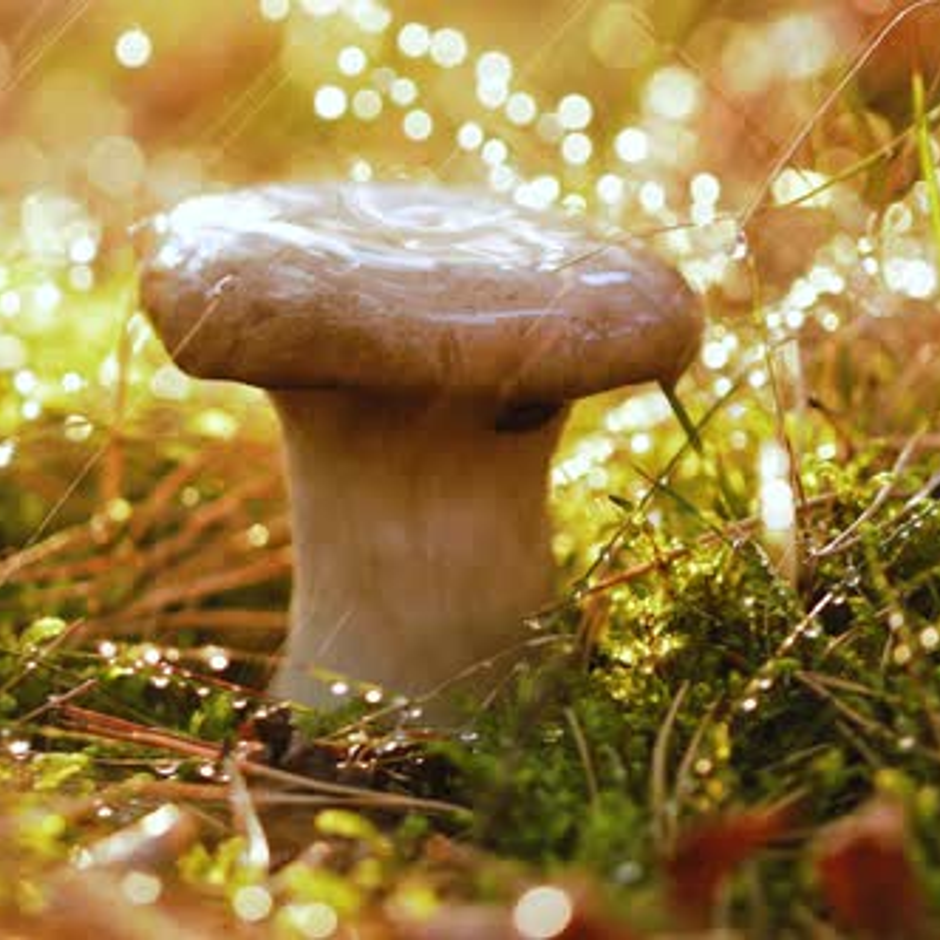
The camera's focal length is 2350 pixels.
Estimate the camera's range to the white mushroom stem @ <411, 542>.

0.328 m

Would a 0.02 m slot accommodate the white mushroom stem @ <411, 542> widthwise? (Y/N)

N

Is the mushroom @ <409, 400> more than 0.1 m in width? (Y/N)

N

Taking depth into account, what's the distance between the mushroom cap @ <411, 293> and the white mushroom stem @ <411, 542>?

0.047 m

